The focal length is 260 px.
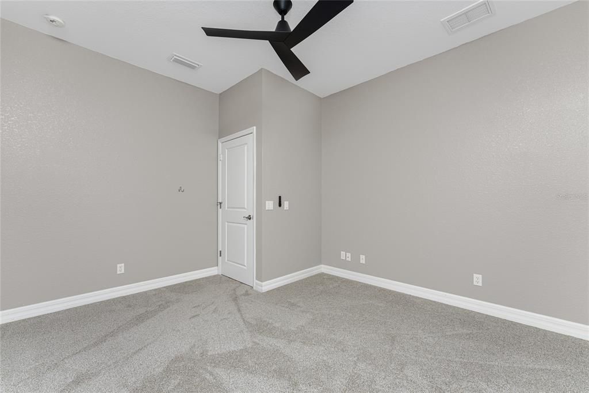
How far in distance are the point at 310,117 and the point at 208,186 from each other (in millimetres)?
1990

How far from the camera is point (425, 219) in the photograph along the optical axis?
10.4ft

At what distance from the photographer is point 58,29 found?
104 inches

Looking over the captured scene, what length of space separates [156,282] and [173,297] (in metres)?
0.52

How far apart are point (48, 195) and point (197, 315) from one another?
6.65 feet

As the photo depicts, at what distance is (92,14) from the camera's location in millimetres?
2445

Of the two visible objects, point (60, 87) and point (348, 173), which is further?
point (348, 173)

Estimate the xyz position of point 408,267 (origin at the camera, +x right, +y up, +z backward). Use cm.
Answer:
(146, -91, -329)

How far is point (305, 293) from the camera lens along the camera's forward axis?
3.32 metres

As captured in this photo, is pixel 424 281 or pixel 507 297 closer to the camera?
pixel 507 297

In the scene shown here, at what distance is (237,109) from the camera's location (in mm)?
3836

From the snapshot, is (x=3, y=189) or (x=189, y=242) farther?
(x=189, y=242)

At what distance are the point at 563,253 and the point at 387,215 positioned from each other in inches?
66.1

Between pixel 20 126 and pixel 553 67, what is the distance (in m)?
5.19

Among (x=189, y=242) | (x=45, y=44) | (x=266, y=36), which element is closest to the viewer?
(x=266, y=36)

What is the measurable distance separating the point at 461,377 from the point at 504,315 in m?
1.30

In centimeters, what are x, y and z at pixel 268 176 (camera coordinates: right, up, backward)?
(-35, 28, -352)

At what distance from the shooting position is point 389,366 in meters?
1.84

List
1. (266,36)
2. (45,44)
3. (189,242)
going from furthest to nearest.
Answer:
(189,242) > (45,44) > (266,36)

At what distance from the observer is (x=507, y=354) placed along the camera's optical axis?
199 cm

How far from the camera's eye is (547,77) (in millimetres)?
2420

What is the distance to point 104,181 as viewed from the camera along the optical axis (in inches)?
122

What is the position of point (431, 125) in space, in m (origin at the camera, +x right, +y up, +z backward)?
(1.67, 0.86, -3.13)
